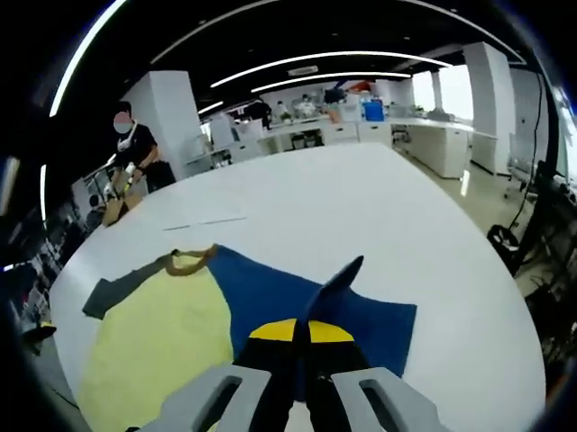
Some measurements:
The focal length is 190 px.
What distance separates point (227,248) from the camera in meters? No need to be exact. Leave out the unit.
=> 0.3
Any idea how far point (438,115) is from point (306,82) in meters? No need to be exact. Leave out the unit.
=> 4.1
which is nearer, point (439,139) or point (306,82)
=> point (439,139)
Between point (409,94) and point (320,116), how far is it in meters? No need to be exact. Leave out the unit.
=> 3.2
